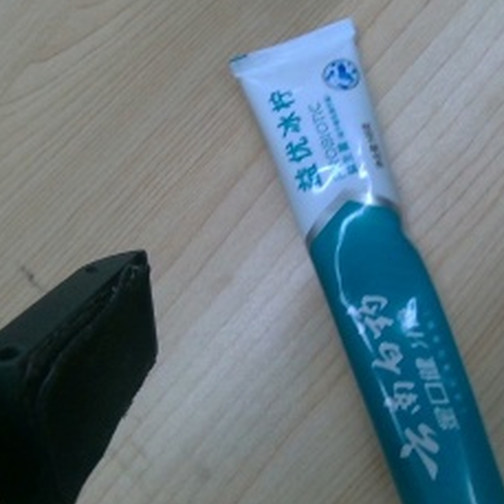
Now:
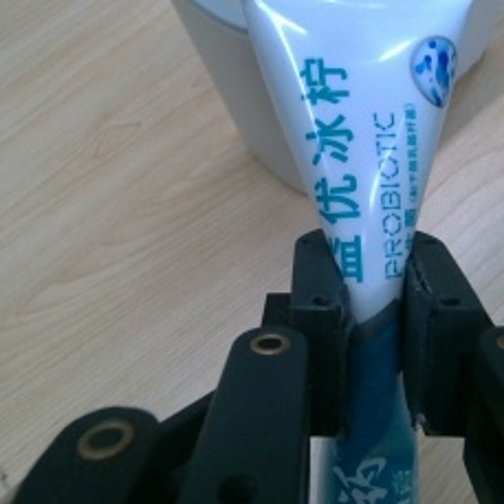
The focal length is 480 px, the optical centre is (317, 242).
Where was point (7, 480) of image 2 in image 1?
[35, 279]
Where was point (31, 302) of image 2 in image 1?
[10, 90]
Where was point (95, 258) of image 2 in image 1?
[73, 26]
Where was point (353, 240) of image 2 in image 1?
moved
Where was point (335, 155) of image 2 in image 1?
moved
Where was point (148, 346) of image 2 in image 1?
[159, 117]
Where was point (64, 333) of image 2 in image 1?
[58, 118]
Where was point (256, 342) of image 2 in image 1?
on the gripper
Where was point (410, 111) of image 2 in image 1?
moved
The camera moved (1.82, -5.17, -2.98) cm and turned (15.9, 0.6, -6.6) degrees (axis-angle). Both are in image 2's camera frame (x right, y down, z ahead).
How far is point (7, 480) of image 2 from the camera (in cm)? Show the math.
In image 1: (35, 279)
Lens distortion: small
With the camera's turn undone = (35, 279) rotated by (-15.9, -0.6, 6.6) degrees = (3, 384)
Parallax in y = 384 - 480 = -96 px
Pixels from centre = 384 - 242 = 142 px
Depth = (focal length × move down - pixels from centre × move ahead) / parallax = (480 × (-5.17) - 142 × (-2.98)) / (-96) = (-2481.6 - (-423.16)) / (-96) = -2058.44 / (-96) = 21.4 cm
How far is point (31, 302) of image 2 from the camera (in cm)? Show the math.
In image 1: (10, 90)
Lens distortion: small
With the camera's turn undone = (10, 90) rotated by (-15.9, -0.6, 6.6) degrees = (31, 195)
Parallax in y = 195 - 302 = -107 px
Pixels from centre = 195 - 242 = -47 px
Depth = (focal length × move down - pixels from centre × move ahead) / parallax = (480 × (-5.17) - (-47) × (-2.98)) / (-107) = (-2481.6 - 140.06) / (-107) = -2621.66 / (-107) = 24.5 cm
